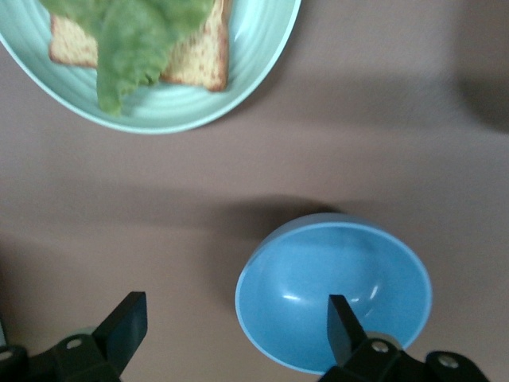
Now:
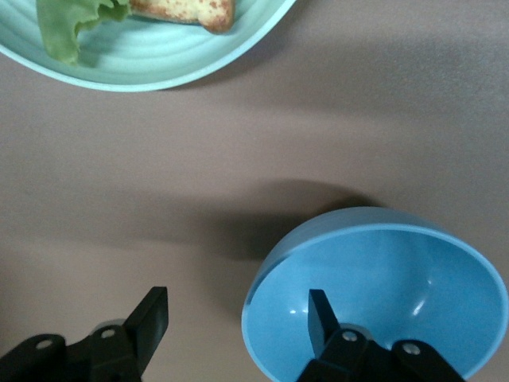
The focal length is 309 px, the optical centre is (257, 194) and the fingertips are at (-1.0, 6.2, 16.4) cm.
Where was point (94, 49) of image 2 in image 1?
[130, 103]
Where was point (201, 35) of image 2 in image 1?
[205, 93]
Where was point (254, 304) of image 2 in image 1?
[245, 287]
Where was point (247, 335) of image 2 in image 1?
[240, 312]
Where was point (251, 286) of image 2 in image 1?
[243, 269]
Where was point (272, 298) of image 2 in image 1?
[260, 283]
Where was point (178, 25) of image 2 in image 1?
[189, 86]
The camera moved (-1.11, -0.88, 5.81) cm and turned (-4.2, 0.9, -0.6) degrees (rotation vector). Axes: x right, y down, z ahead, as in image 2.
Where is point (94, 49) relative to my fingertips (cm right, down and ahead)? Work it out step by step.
In image 1: (130, 103)
Lens distortion: small
With the camera's turn undone = (130, 103) rotated by (4.2, -0.9, 0.6) degrees = (122, 76)
Parallax in x = 122 - 94 = 28 px
Pixels from centre = 122 - 257 = -135 px
Depth = (focal length × move right - pixels from centre × move ahead) / parallax = (309 × (-1.11) - (-135) × 5.81) / 28 = (-342.99 - (-784.35)) / 28 = 441.36 / 28 = 15.8 cm
Right of the camera = (x - centre x) × depth / focal length = (94 - 257) × 15.8 / 309 = -8.3 cm
Down from the camera = (y - centre y) × depth / focal length = (49 - 194) × 15.8 / 309 = -7.4 cm
From the fingertips = (right, down, depth) - fingertips = (-8.3, -7.4, 15.8) - (-1.0, 6.2, 16.4) = (-7.3, -13.6, -0.6) cm
Is that point where the fingertips would close? no
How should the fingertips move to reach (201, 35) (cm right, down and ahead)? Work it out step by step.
In image 1: (205, 93)
Lens distortion: small
With the camera's turn undone = (205, 93) rotated by (4.2, -0.9, 0.6) degrees = (200, 66)
Parallax in y = 66 - 35 = 31 px
Pixels from centre = 66 - 194 = -128 px
Depth = (focal length × move down - pixels from centre × move ahead) / parallax = (309 × (-0.88) - (-128) × 5.81) / 31 = (-271.92 - (-743.68)) / 31 = 471.76 / 31 = 15.2 cm
Right of the camera = (x - centre x) × depth / focal length = (201 - 257) × 15.2 / 309 = -2.8 cm
Down from the camera = (y - centre y) × depth / focal length = (35 - 194) × 15.2 / 309 = -7.8 cm
From the fingertips = (right, down, depth) - fingertips = (-2.8, -7.8, 15.2) - (-1.0, 6.2, 16.4) = (-1.8, -14.0, -1.2) cm
Is that point where the fingertips would close? no
